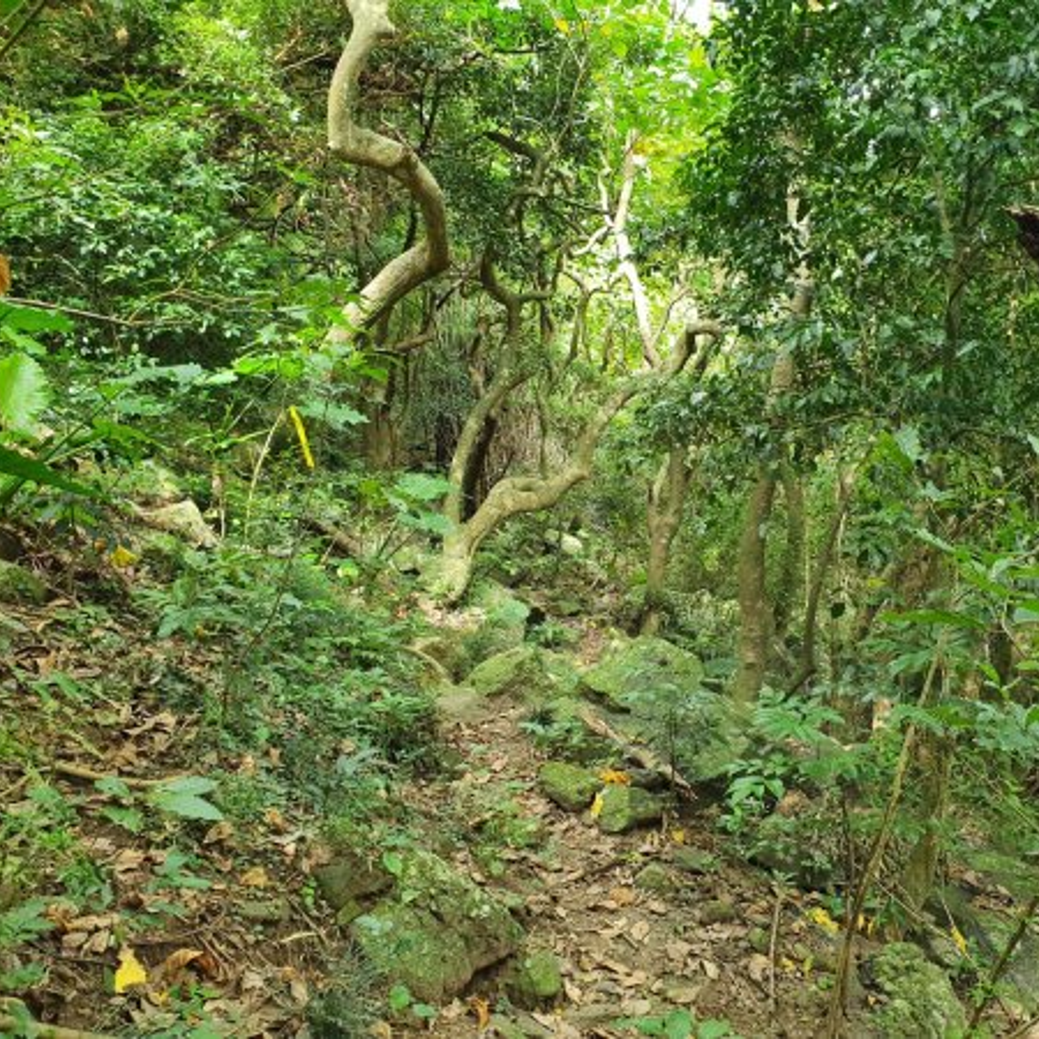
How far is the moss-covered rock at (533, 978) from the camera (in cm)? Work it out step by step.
Edges: (502, 982), (564, 982)
Actual size ≈ 26.0 cm
Size in pixels = 564 − 502 = 62 px
Focal length ≈ 830 px
Depth = focal length × actual size / size in pixels = 830 × 26.0 / 62 = 348.1 cm
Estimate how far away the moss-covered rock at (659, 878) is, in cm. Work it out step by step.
Edges: (634, 878), (678, 878)
Actual size ≈ 24.3 cm
Size in pixels = 678 − 634 = 44 px
Depth = focal length × actual size / size in pixels = 830 × 24.3 / 44 = 458.4 cm
